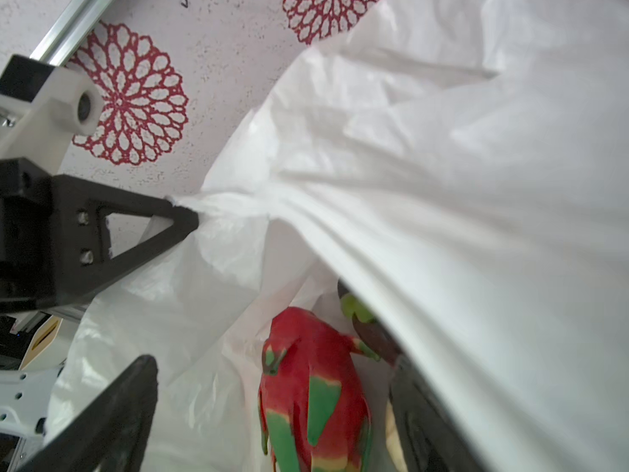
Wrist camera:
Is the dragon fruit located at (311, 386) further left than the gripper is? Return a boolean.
False

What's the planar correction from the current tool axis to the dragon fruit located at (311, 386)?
2.9 centimeters right / 11.9 centimeters down

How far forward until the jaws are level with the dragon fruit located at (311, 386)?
7.3 centimeters

